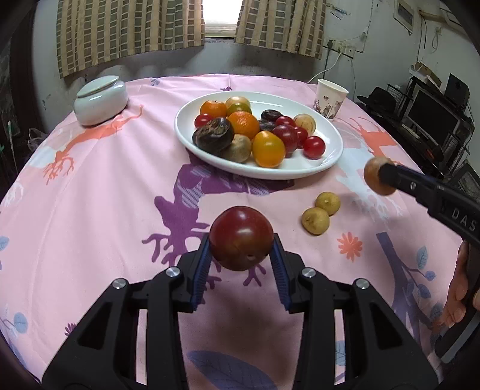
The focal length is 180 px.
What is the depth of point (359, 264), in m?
0.149
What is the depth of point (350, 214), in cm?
19.1
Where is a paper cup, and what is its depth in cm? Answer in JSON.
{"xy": [330, 95], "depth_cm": 30.4}
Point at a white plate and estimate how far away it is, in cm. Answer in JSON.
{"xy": [297, 171], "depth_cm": 17.9}
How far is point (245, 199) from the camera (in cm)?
19.1
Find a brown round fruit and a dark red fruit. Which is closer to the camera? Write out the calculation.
Brown round fruit: at (372, 167), depth ≈ 13.7 cm
Dark red fruit: at (240, 237), depth ≈ 9.7 cm
Depths: 9.7 < 13.7
Closer: dark red fruit
